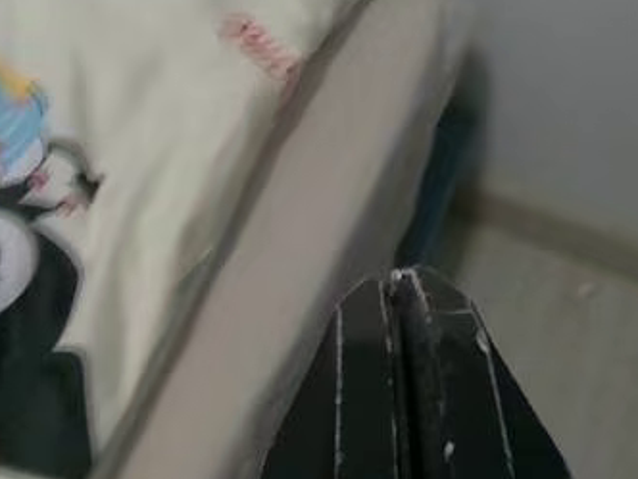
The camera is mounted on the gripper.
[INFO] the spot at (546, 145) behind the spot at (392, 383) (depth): 799 millimeters
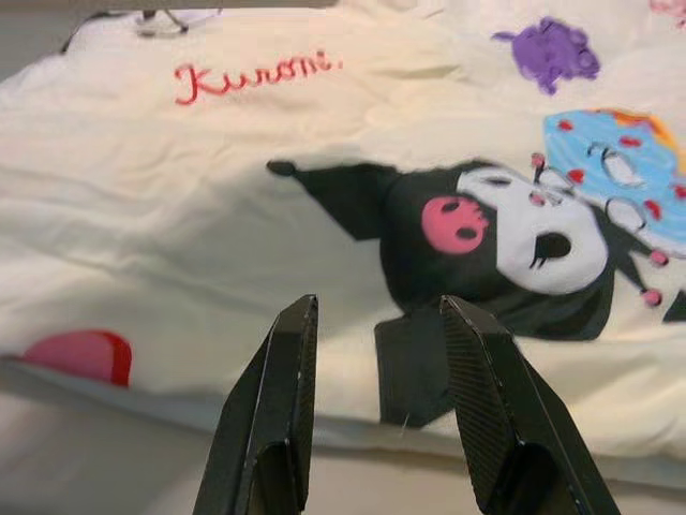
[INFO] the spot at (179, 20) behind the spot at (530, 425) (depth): 322 millimeters
